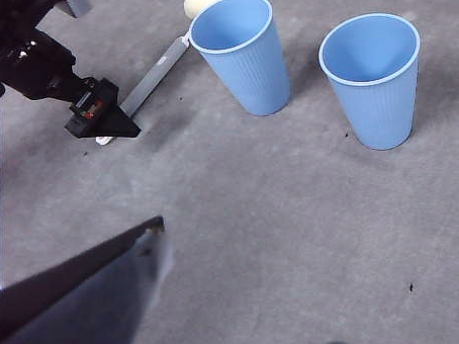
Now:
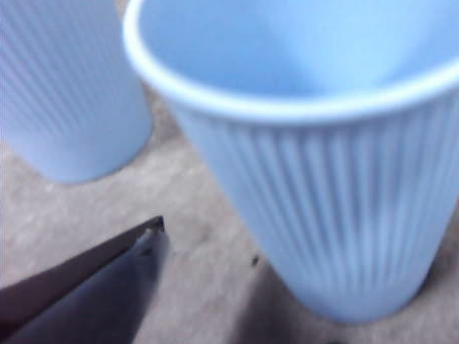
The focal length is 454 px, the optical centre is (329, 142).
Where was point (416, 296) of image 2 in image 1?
[406, 139]
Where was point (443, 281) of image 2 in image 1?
[416, 134]
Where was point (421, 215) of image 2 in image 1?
[399, 105]
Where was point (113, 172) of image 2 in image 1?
[280, 109]
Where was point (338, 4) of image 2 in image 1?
[370, 42]
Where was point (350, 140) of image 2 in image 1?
[378, 87]
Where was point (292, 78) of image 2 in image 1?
[356, 67]
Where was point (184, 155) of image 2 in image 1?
[308, 99]
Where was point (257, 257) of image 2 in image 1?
[347, 133]
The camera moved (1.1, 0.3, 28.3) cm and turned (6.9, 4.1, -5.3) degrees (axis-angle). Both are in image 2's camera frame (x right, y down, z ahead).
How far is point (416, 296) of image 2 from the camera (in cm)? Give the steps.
In image 1: (406, 139)
Lens distortion: small
Without the rotation = (406, 139) rotated by (-6.9, -4.1, 5.3) degrees = (371, 199)
Parallax in y = 199 − 296 = -97 px
Pixels from centre = 199 − 142 = 57 px
Depth = (focal length × move down − pixels from centre × move ahead) ÷ parallax = (454 × 0.3 − 57 × 28.3) ÷ (-97) = (136.2 − 1613.1) ÷ (-97) = -1476.9 ÷ (-97) = 15.2 cm
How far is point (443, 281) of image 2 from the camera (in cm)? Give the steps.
In image 1: (416, 134)
Lens distortion: small
Without the rotation = (416, 134) rotated by (-6.9, -4.1, 5.3) degrees = (381, 195)
Parallax in y = 195 − 281 = -86 px
Pixels from centre = 195 − 142 = 53 px
Depth = (focal length × move down − pixels from centre × move ahead) ÷ parallax = (454 × 0.3 − 53 × 28.3) ÷ (-86) = (136.2 − 1499.9) ÷ (-86) = -1363.7 ÷ (-86) = 15.9 cm
